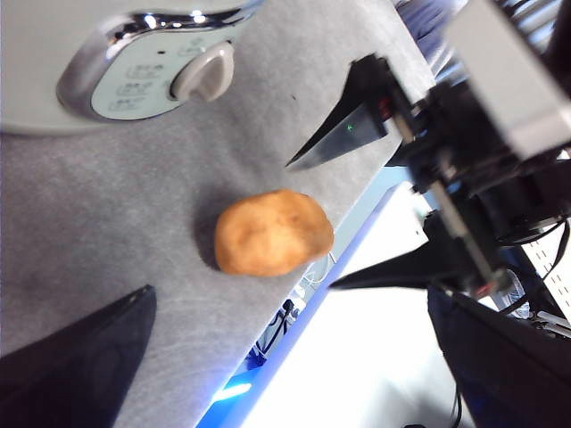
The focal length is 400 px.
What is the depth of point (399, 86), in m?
0.246
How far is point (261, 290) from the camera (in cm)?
29.5
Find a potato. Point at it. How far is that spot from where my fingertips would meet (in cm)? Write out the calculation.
Where the fingertips would meet: pixel (291, 296), depth ≈ 13.3 cm
Potato: pixel (272, 232), depth ≈ 26.0 cm
Ahead = object depth - fingertip depth = 26.0 - 13.3 = 12.7 cm
Right of the fingertips ≈ -1.3 cm
Down from the fingertips ≈ -1.5 cm
Straight-line distance = √(ahead² + right² + down²) = √(12.7² + (-1.3)² + (-1.5)²) = 12.9 cm
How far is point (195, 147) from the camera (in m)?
0.303
